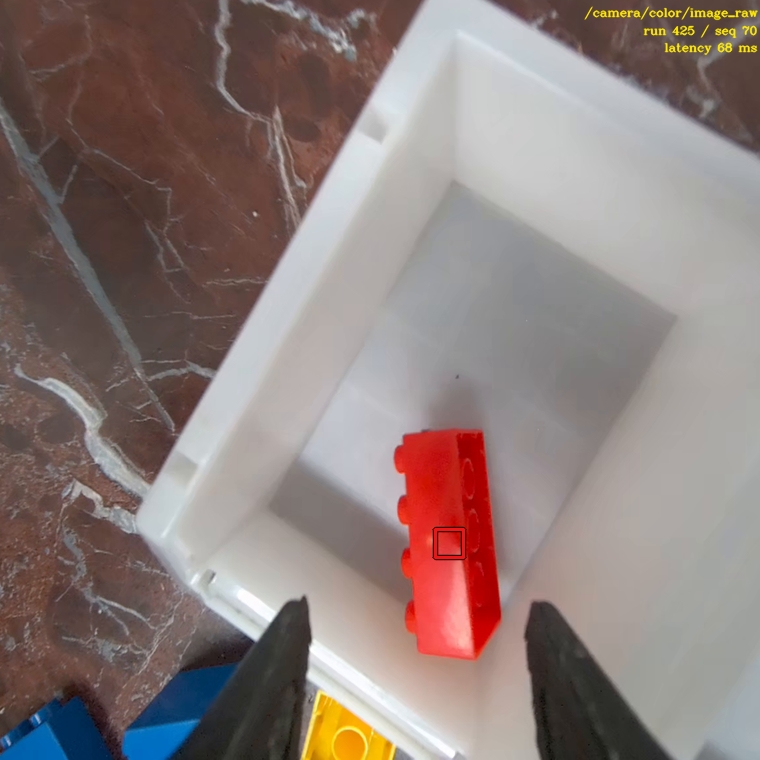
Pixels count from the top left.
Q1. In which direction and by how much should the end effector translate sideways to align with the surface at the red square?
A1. 0.013 m right

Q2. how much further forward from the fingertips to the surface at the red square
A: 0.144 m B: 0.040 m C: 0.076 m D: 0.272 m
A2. B

